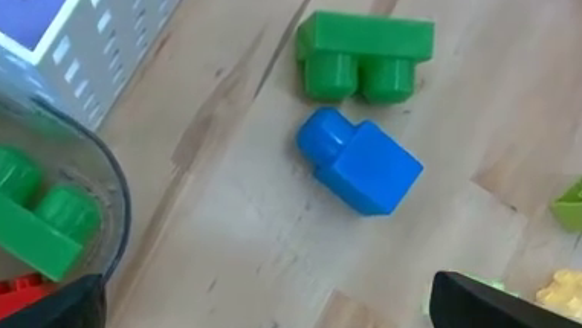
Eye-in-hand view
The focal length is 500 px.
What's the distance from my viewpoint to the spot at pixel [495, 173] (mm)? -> 304 mm.
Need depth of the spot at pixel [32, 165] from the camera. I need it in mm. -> 215 mm.
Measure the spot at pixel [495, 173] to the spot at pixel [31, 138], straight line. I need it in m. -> 0.257 m.
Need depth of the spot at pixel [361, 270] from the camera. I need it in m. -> 0.274 m.
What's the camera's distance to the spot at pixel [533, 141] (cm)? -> 31.3 cm.
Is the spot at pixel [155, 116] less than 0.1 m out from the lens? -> No.
